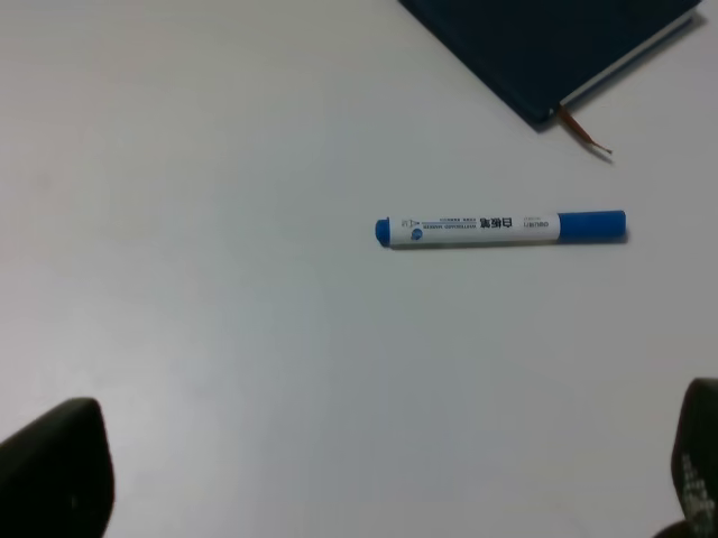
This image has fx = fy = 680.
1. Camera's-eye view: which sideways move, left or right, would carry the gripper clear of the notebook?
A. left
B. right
A
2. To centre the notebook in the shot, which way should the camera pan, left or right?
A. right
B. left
A
